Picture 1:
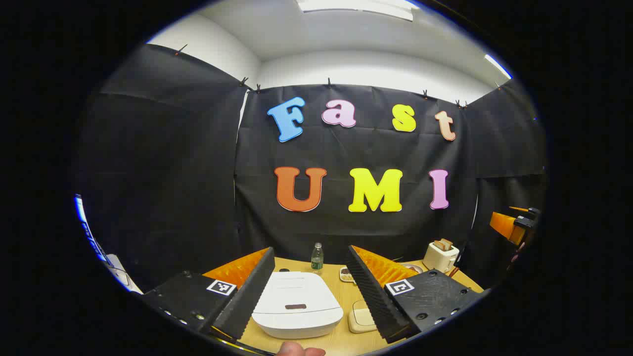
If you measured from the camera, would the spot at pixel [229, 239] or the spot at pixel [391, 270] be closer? the spot at pixel [391, 270]
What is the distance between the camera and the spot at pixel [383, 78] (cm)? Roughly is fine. 105 cm
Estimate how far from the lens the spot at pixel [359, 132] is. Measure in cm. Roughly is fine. 92 cm
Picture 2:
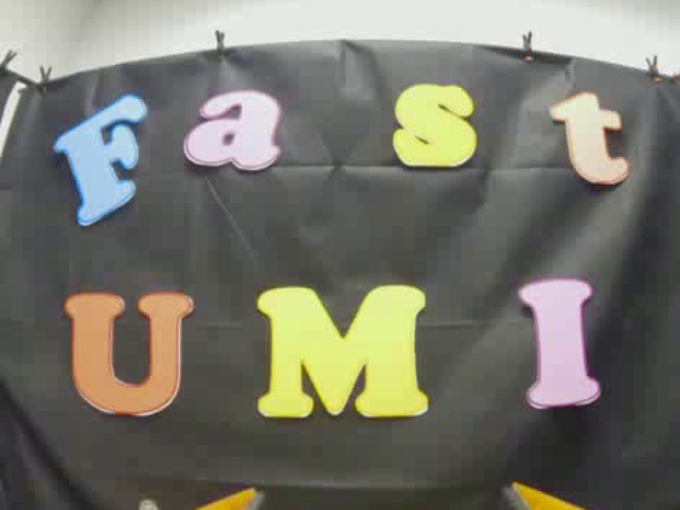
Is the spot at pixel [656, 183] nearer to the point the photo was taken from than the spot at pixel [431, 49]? yes
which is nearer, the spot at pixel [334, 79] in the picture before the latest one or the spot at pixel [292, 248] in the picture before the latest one the spot at pixel [292, 248] in the picture before the latest one
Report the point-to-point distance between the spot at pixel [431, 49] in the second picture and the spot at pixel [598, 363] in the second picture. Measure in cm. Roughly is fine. 103 cm
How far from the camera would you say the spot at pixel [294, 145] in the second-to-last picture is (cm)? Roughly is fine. 95 cm
